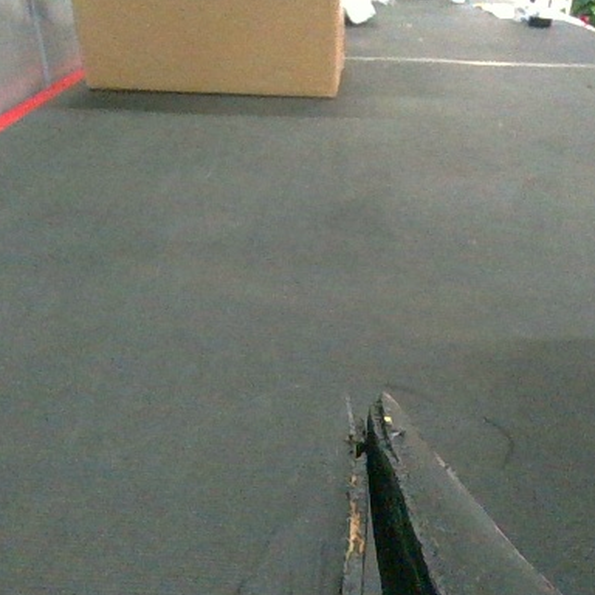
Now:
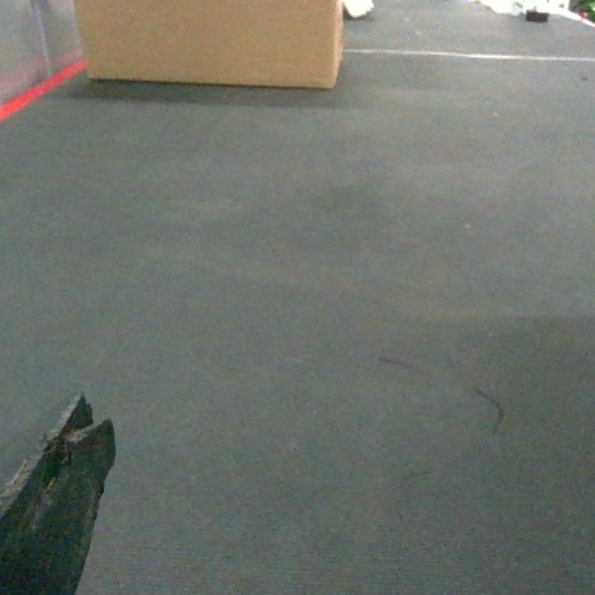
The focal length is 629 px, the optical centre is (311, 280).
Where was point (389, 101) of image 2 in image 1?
[392, 110]
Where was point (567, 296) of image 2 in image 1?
[578, 316]
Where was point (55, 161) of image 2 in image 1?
[52, 174]
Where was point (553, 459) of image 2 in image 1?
[568, 493]
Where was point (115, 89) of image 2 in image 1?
[114, 98]
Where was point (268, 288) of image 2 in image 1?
[270, 309]
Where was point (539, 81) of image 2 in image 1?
[544, 89]
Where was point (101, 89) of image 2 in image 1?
[100, 98]
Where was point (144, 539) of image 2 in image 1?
[140, 584]
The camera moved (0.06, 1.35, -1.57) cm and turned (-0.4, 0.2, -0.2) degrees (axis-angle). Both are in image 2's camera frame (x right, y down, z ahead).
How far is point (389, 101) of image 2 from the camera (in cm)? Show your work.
Match in image 1: (392, 110)
Lens distortion: small
Corrected for the turn = (392, 110) rotated by (0.4, -0.2, 0.2) degrees = (391, 106)
Disparity in y = 106 - 101 = 5 px, too small to triangulate
Depth by eye ≈ 106.7 cm
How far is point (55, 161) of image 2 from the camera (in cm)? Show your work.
Match in image 1: (52, 174)
Lens distortion: small
Corrected for the turn = (52, 174) rotated by (0.4, -0.2, 0.2) degrees = (49, 168)
Disparity in y = 168 - 161 = 7 px, too small to triangulate
Depth by eye ≈ 81.1 cm
